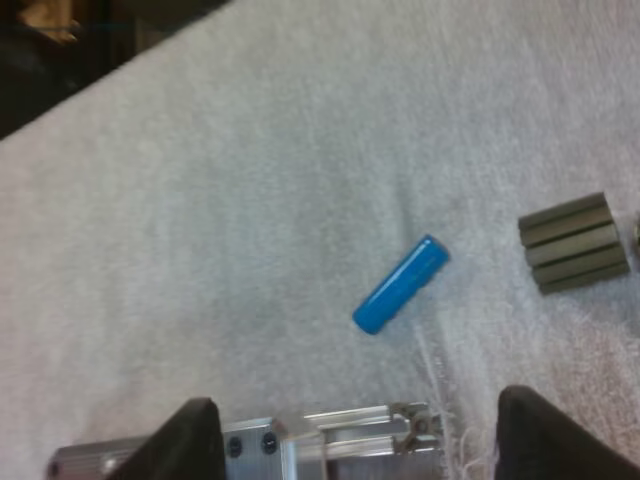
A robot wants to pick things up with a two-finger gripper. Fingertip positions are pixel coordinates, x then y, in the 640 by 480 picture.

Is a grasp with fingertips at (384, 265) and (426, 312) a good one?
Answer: Yes

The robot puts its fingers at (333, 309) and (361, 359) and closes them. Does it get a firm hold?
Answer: No

